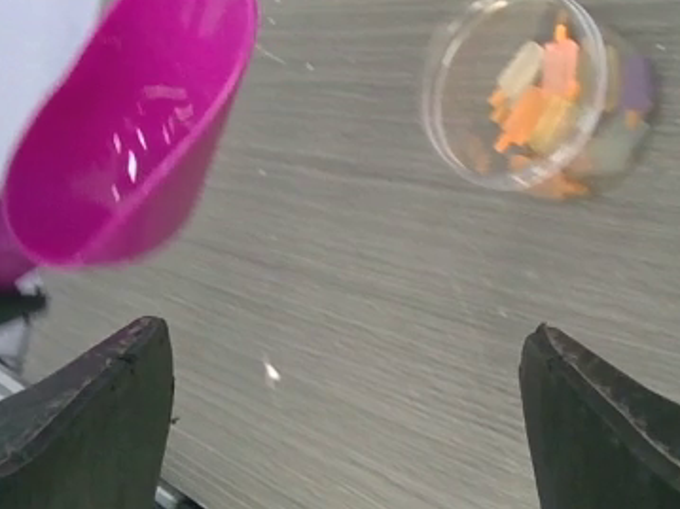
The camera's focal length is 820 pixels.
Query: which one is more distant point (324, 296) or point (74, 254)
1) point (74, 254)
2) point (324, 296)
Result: 2
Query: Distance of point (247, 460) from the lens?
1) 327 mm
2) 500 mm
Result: 2
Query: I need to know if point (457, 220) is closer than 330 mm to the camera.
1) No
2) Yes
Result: 1
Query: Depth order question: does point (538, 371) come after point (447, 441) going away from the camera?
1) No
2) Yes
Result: 1
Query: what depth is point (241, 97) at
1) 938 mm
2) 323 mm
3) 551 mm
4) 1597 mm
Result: 3
